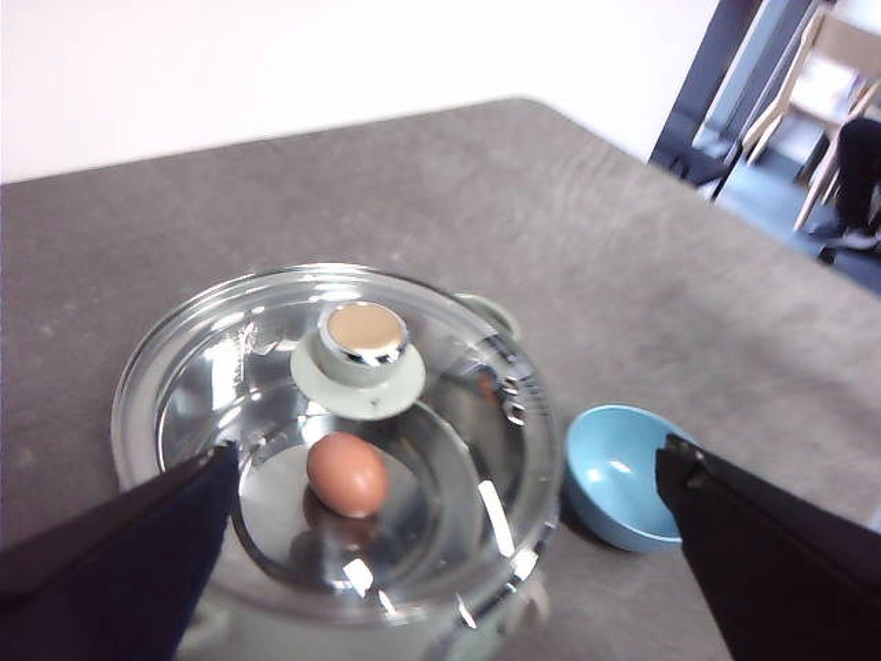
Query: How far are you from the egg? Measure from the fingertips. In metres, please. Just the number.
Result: 0.269
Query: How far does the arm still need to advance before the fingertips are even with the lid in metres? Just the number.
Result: 0.176
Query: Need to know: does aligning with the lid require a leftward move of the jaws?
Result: yes
